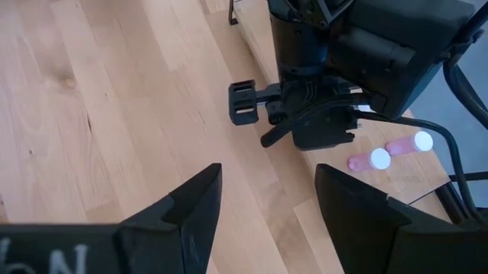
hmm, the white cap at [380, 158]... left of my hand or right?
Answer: right
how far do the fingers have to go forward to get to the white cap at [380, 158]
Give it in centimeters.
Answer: 18.0
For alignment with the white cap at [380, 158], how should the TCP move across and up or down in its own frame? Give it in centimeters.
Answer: right 15.9, down 8.2
